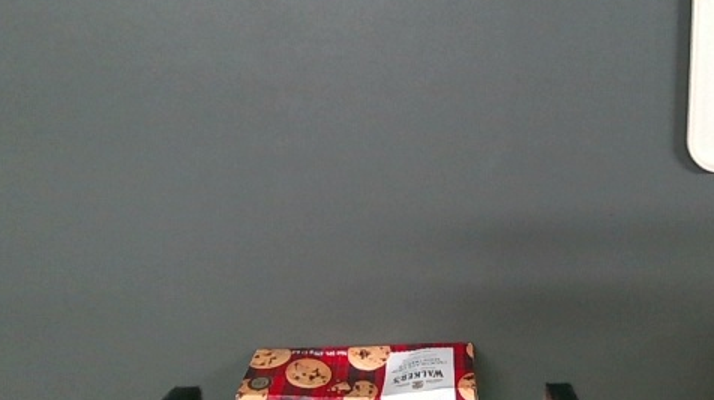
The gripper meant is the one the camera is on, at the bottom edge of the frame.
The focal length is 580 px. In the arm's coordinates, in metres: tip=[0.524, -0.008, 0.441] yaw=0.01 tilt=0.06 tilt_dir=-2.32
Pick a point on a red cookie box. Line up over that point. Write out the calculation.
Red cookie box: at (359, 384)
Where the gripper would land: (414, 163)
Error right in the picture: about -0.057 m
Error up in the picture: about -0.218 m
Picture right, in the arm's axes = (cos(yaw), sin(yaw)) = (cos(0.01), sin(0.01)) = (1.000, 0.010)
Picture up, in the arm's axes = (-sin(yaw), cos(yaw)) = (-0.010, 1.000)
Move = error right * picture right + error up * picture up = -0.057 * (1.000, 0.010) + (-0.218) * (-0.010, 1.000) = (-0.055, -0.219) m
Goal = tip + move = (0.524, -0.008) + (-0.055, -0.219) = (0.469, -0.227) m
Length of the move = sqrt((-0.055)^2 + (-0.219)^2) = 0.226 m
Lined up to begin with (within 0.02 m)? 0.226 >= 0.02, so no
